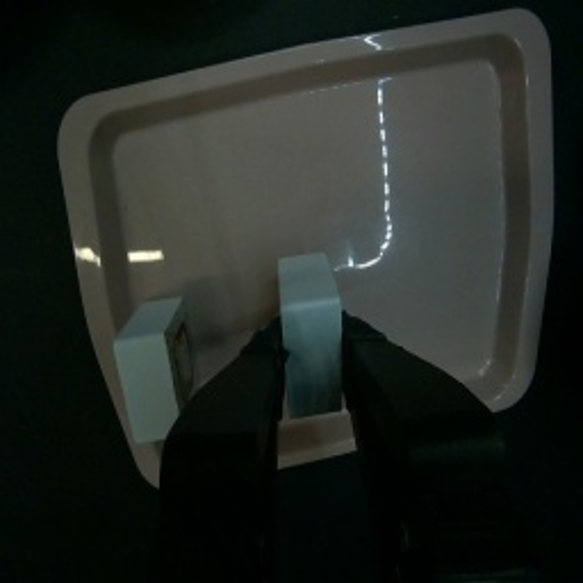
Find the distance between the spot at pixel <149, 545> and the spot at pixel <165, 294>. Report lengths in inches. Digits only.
5
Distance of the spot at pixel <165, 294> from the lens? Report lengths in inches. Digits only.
7
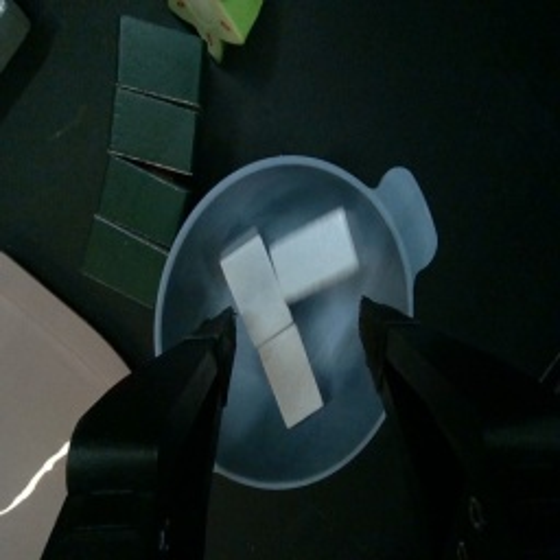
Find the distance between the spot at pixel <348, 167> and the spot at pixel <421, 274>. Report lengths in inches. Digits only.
2
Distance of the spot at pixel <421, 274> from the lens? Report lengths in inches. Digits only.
7
